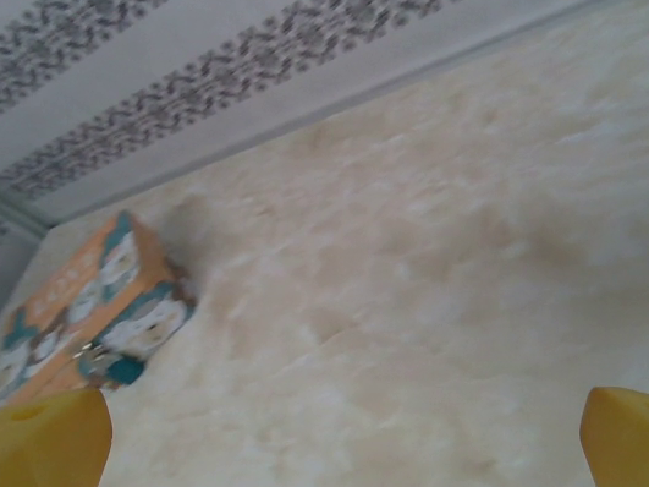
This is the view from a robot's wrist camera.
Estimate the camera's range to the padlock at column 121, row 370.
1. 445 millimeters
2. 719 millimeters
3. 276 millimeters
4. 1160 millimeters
1
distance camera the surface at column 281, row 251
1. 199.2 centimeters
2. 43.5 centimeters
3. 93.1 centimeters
2
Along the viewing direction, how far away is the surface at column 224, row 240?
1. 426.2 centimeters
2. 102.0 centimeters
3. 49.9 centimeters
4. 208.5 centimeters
3
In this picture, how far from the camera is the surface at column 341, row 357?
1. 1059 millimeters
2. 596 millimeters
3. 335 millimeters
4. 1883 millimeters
3
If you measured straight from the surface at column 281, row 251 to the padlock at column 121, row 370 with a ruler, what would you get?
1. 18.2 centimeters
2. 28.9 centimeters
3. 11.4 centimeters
1
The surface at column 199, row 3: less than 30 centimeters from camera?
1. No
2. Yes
1
